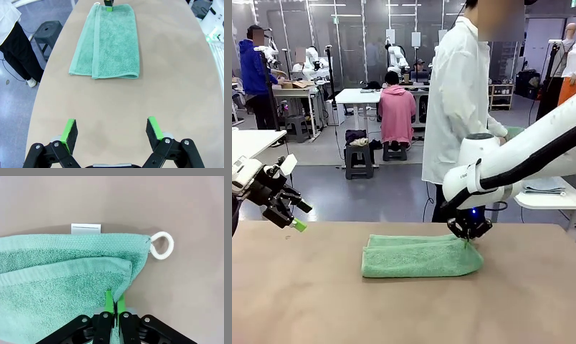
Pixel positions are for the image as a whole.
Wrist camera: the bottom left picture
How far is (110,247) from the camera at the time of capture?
0.12m

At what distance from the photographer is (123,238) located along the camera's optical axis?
0.12 metres

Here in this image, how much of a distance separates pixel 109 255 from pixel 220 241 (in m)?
0.15

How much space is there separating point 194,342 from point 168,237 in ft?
0.33

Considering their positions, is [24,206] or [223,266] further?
[223,266]

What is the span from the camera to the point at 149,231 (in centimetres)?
13.5

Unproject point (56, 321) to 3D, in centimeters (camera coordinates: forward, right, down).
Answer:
(14.8, -7.2, 7.9)

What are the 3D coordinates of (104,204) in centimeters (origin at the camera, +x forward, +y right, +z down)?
(12.6, -0.7, -5.6)

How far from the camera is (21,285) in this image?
0.14 metres

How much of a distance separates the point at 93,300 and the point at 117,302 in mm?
33

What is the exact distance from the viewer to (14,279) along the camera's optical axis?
13.3 cm

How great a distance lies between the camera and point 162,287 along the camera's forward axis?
15.6 centimetres

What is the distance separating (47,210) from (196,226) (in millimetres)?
171

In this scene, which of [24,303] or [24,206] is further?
[24,303]

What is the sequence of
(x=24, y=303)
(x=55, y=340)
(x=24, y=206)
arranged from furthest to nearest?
(x=24, y=303) → (x=24, y=206) → (x=55, y=340)

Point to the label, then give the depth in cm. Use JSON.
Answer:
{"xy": [86, 228], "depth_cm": 13.2}

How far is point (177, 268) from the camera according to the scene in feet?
0.49

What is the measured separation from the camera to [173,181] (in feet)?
0.39
